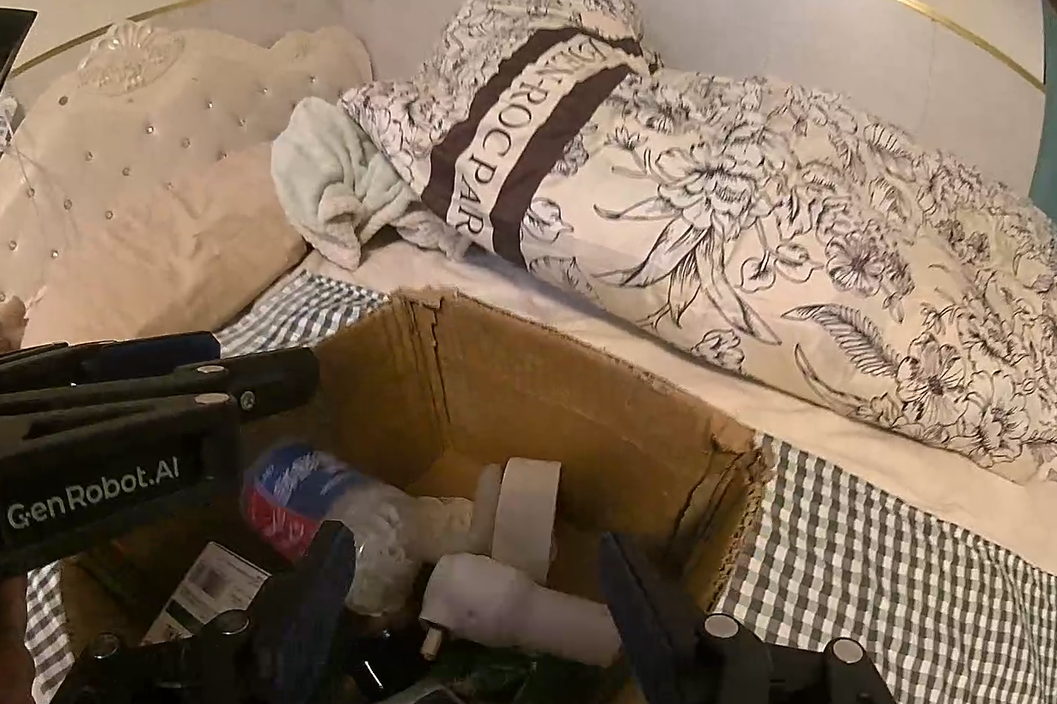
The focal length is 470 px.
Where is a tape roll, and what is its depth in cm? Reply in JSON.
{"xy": [526, 507], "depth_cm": 24.7}
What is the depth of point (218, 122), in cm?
96.8
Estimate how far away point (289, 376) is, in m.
0.134
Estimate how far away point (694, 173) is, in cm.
36.6
